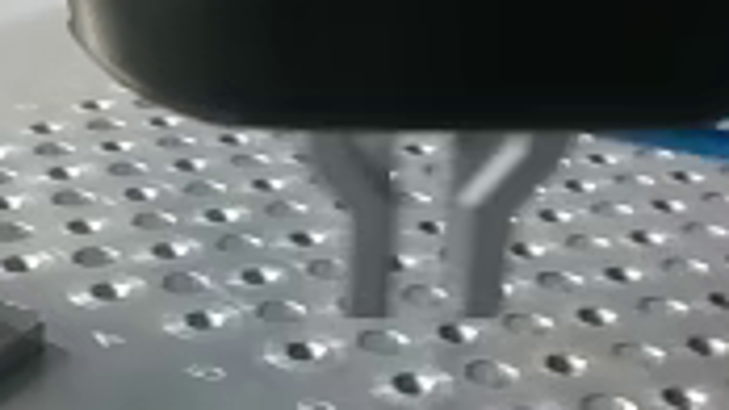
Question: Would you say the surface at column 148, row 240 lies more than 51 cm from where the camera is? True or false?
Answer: False.

